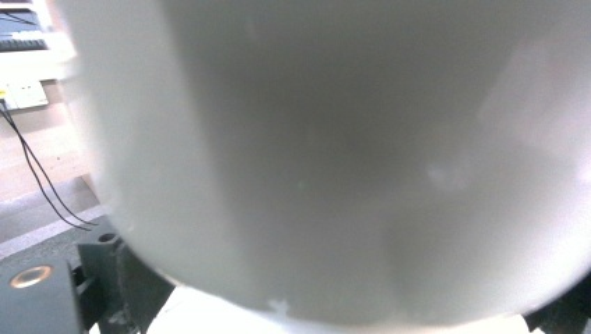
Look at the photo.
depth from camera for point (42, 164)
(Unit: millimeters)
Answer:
1202 millimeters
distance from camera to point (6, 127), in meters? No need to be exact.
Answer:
1.06 meters
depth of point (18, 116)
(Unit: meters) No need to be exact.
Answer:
1.07 meters
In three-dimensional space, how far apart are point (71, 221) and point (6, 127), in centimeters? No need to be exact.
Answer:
56 centimeters
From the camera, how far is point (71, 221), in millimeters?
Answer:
1444 millimeters
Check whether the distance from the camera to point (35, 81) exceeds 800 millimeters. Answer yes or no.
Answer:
Yes
